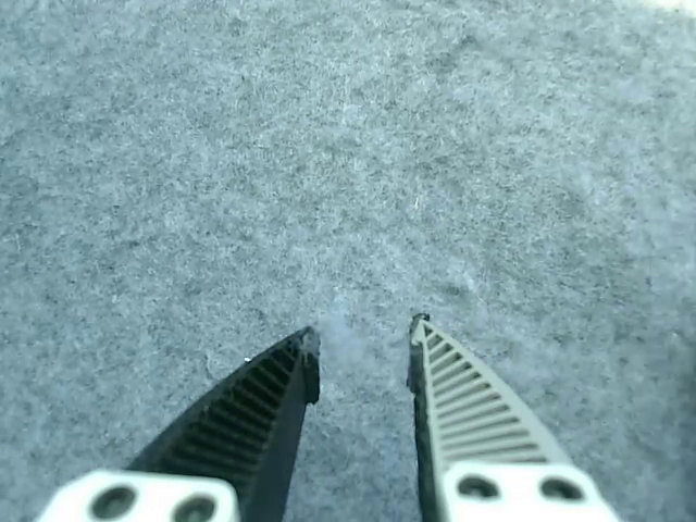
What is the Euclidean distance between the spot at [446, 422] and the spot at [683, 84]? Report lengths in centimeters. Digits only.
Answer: 14.5
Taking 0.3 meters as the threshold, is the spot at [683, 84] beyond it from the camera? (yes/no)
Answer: no
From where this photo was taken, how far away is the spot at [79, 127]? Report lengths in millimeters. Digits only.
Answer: 190
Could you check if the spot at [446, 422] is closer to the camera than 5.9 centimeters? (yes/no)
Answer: no
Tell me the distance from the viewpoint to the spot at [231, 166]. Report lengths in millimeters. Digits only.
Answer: 178
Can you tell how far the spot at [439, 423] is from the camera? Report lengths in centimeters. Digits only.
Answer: 9.5
